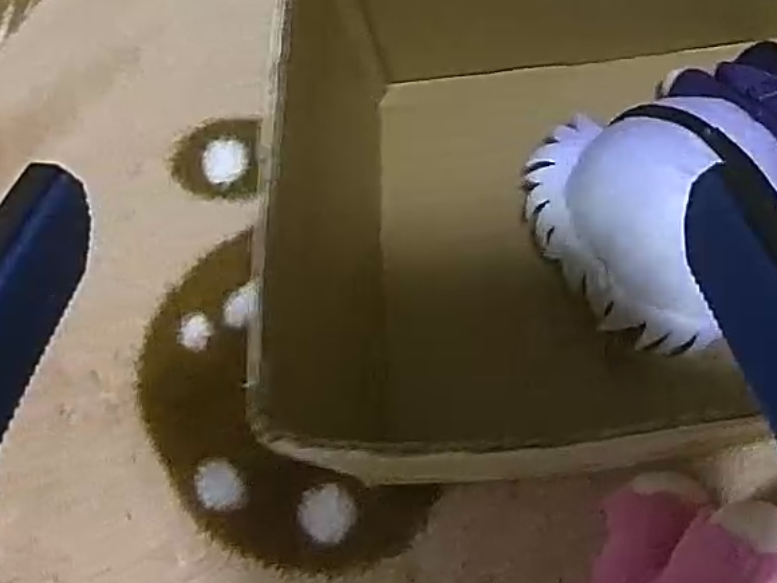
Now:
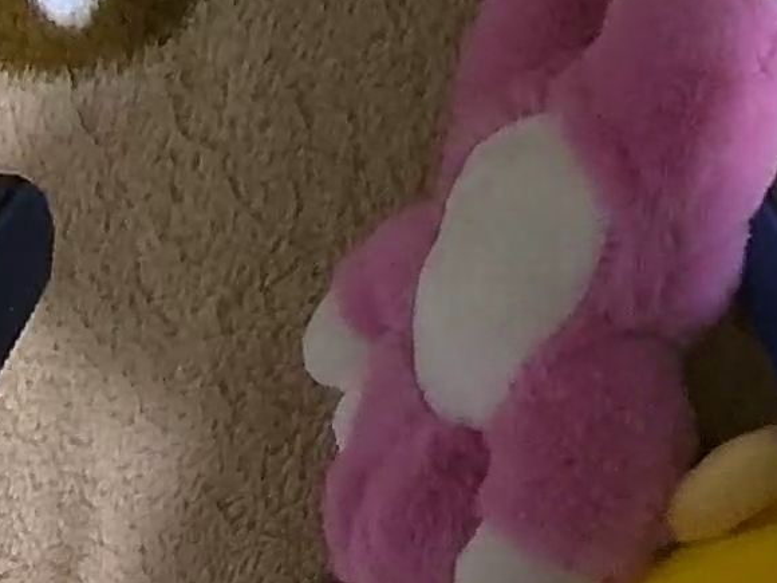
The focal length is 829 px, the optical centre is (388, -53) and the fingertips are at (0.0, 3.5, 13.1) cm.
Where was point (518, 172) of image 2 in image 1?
out of view
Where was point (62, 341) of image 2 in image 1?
out of view
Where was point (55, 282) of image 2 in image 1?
out of view
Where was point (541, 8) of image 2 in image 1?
[632, 542]
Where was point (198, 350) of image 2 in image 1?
out of view
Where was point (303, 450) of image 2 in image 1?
out of view
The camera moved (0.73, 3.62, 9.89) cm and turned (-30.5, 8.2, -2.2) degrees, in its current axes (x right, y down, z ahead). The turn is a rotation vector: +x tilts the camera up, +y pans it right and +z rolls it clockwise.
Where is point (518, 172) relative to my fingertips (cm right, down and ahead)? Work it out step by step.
Match in image 1: out of view, so can't triangulate
Depth by eye ≈ 9.8 cm
Right of the camera = (x - centre x) · depth / focal length = (518 - 388) · 9.8 / 829 = 1.5 cm
Down from the camera = (y - centre y) · depth / focal length = (172 - (-53)) · 9.8 / 829 = 2.7 cm
From the fingertips = (right, down, depth) - fingertips = (1.5, 2.7, 9.8) - (0.0, 3.5, 13.1) = (1.5, -0.8, -3.3) cm
If I closed now, would that point be between the fingertips? maybe
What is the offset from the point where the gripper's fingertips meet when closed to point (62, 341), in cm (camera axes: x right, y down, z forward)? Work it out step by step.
Match in image 1: out of view, so can't triangulate
Depth by eye ≈ 13.8 cm
Right of the camera ≈ -6.3 cm
Down from the camera ≈ 7.6 cm
From the fingertips = (right, down, depth) - fingertips = (-6.3, 7.6, 13.8) - (0.0, 3.5, 13.1) = (-6.3, 4.1, 0.7) cm
If I closed now, would that point be between the fingertips? no
